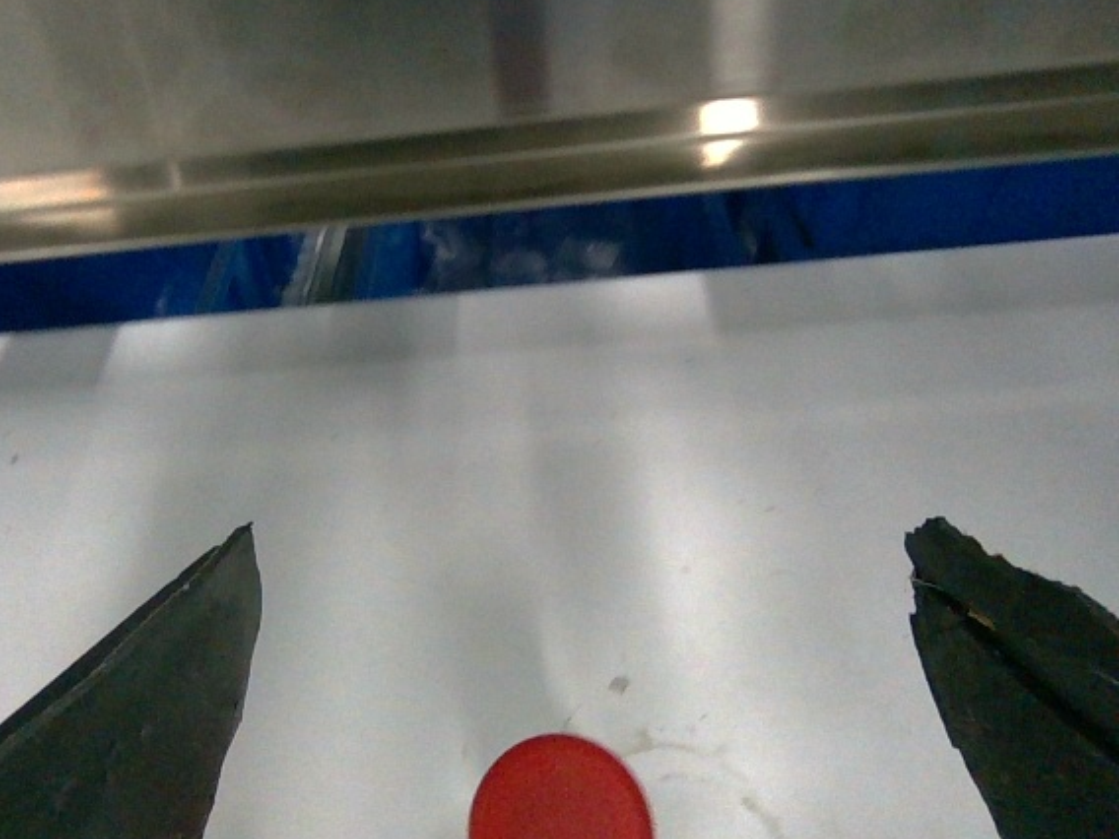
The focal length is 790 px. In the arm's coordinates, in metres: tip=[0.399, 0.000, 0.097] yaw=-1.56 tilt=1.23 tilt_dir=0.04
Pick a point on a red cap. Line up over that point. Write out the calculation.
Red cap: at (562, 798)
Spot straight below the gripper: (602, 764)
Error right in the image ~ -0.009 m
Error up in the image ~ -0.006 m
Image right, in the arm's axes = (cos(yaw), sin(yaw)) = (cos(-1.56), sin(-1.56)) = (0.011, -1.000)
Image up, in the arm's axes = (-sin(yaw), cos(yaw)) = (1.000, 0.011)
Move = error right * image right + error up * image up = -0.009 * (0.011, -1.000) + (-0.006) * (1.000, 0.011) = (-0.006, 0.009) m
Target = tip + move = (0.399, 0.000) + (-0.006, 0.009) = (0.393, 0.009) m
Length of the move = sqrt((-0.006)**2 + 0.009**2) = 0.011 m
Already lined up (within 0.02 m)? 0.011 < 0.02, so yes
